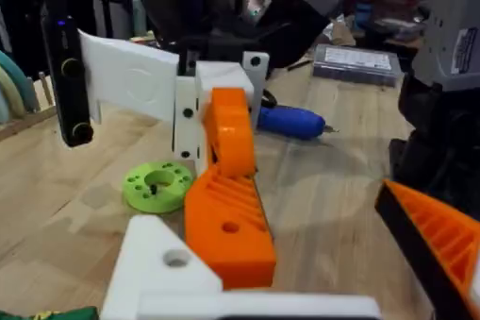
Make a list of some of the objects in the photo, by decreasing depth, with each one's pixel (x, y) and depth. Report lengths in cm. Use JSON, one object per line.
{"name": "clear plastic case", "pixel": [349, 64], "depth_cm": 82.3}
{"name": "blue screwdriver", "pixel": [297, 123], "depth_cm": 54.9}
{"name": "colored plate", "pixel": [151, 187], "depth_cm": 42.0}

